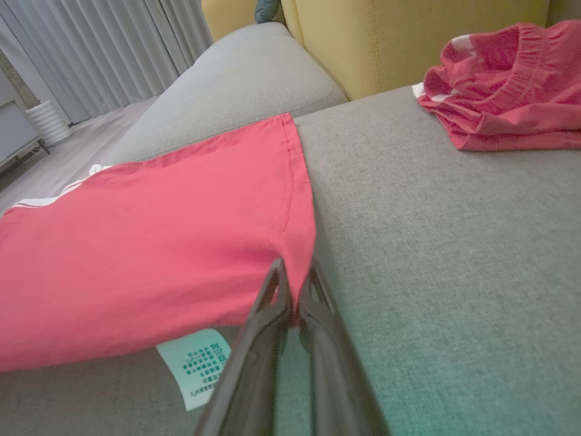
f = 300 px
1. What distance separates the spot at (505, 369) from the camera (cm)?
Roughly 11.2 cm.
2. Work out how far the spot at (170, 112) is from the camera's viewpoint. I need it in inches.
27.9 in.
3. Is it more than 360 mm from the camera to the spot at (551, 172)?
No.
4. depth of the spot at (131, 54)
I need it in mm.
About 3325 mm from the camera.
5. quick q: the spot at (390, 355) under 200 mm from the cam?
Yes.
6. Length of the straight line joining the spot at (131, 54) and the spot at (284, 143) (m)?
Looks like 3.868 m.
